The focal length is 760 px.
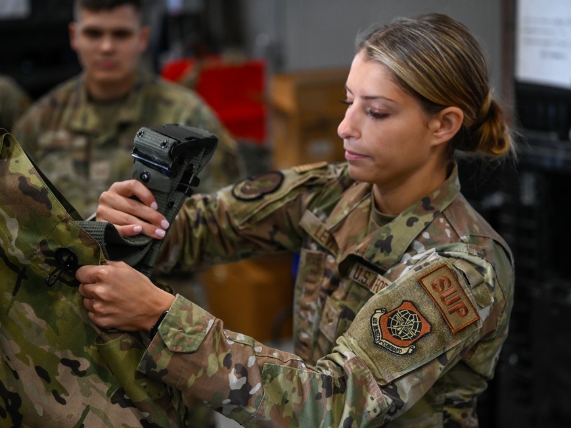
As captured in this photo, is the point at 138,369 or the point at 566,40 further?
the point at 566,40

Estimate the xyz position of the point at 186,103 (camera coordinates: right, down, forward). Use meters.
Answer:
(-0.34, -0.38, 2.60)

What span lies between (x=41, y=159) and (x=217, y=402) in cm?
170

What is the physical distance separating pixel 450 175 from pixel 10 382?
86 cm

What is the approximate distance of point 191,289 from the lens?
8.37 feet

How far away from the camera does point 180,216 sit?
1540mm

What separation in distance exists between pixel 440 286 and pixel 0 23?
280cm

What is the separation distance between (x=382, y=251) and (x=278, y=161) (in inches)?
88.1

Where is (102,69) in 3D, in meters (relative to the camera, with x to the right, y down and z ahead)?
(-0.63, -0.49, 2.59)

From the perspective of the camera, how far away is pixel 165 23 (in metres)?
5.10

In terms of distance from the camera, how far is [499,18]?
243cm

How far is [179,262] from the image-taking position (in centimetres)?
156

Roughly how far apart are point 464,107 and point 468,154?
185mm

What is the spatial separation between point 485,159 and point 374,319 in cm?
51

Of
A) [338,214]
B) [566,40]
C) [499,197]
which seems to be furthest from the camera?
[499,197]

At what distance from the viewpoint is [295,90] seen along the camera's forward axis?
3.33 meters

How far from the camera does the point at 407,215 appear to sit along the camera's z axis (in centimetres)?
140

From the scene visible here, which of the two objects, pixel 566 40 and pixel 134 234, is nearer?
pixel 134 234

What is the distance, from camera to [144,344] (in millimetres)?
1199

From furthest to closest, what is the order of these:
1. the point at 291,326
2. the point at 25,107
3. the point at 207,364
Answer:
the point at 291,326 → the point at 25,107 → the point at 207,364

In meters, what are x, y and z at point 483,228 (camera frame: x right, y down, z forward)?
(0.36, 0.03, 1.39)

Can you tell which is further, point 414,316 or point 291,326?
point 291,326

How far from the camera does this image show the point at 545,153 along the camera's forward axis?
2.17 metres
